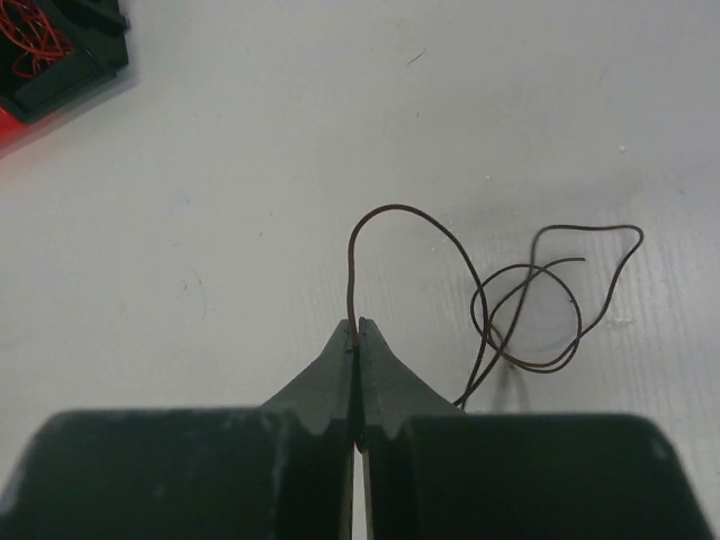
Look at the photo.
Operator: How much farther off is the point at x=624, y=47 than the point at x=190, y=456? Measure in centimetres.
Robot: About 19.7 centimetres
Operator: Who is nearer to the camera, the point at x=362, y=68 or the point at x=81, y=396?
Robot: The point at x=362, y=68
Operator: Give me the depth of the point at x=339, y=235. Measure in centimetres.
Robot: About 29.9 centimetres
